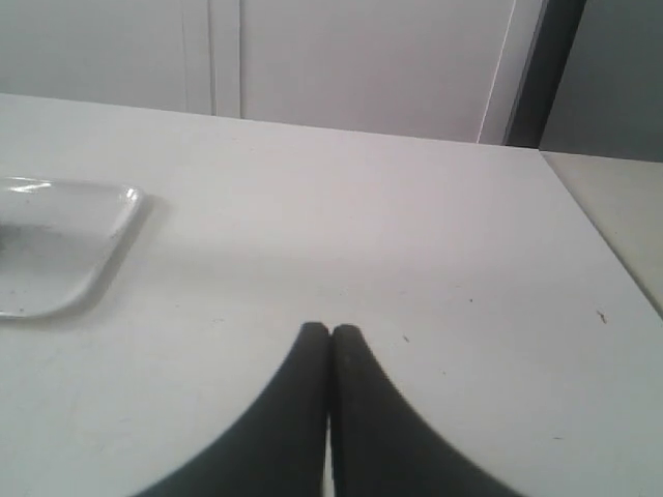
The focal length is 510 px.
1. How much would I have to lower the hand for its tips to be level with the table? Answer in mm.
Roughly 169 mm
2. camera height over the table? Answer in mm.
Roughly 259 mm
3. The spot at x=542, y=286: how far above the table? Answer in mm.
Roughly 0 mm
